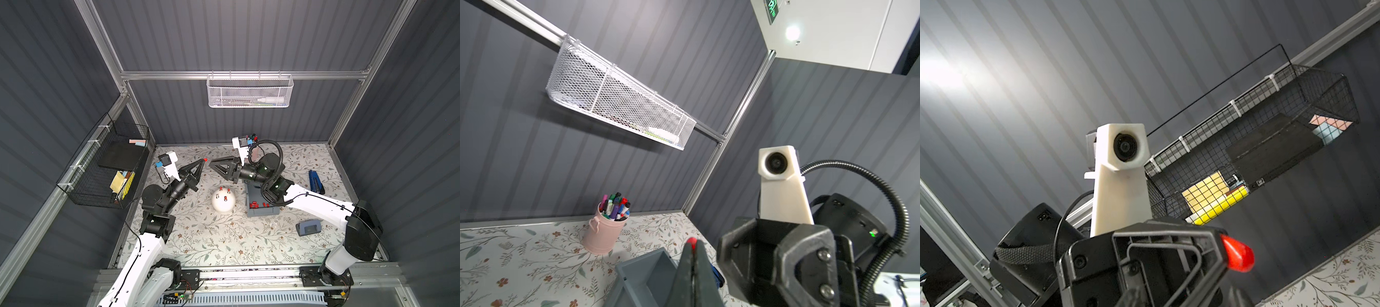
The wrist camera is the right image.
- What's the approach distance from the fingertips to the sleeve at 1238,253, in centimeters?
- It's 1.8 centimeters.
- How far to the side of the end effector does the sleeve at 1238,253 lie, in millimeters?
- My estimate is 21 millimeters right.
